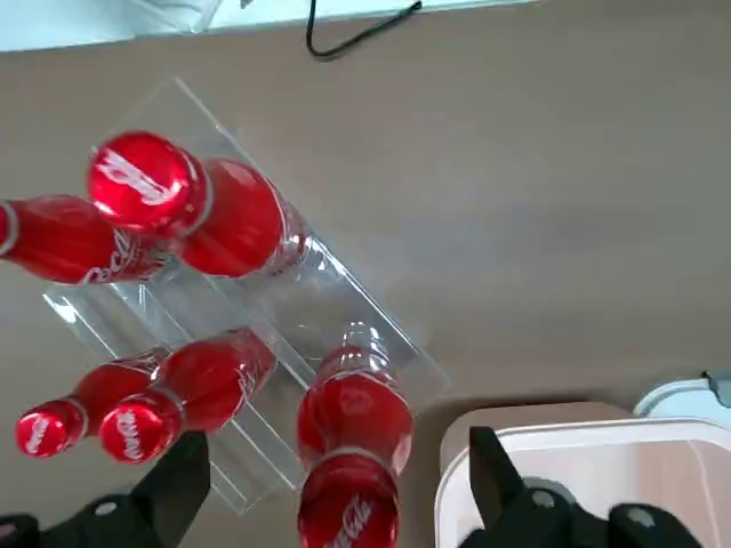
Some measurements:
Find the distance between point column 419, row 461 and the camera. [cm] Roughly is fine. around 44 cm
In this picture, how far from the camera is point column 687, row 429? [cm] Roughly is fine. around 30 cm
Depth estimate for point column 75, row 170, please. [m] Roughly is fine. around 0.44 m
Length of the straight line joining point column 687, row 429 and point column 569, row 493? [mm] around 178 mm
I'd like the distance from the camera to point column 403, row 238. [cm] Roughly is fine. around 44 cm
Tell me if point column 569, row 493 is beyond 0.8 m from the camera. no
